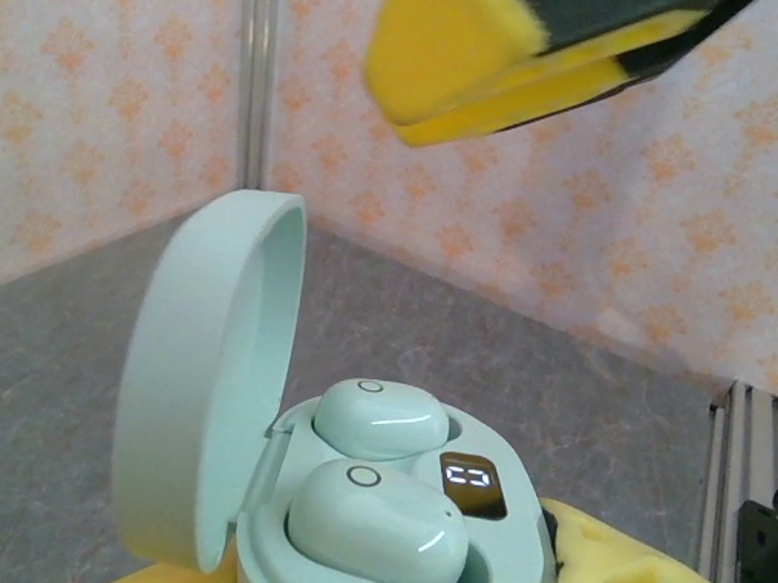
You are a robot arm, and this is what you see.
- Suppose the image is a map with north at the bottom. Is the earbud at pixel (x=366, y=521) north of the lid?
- Yes
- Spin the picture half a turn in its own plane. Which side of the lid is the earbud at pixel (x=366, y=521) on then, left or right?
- Left
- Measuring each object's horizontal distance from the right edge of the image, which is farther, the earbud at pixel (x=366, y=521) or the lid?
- The lid
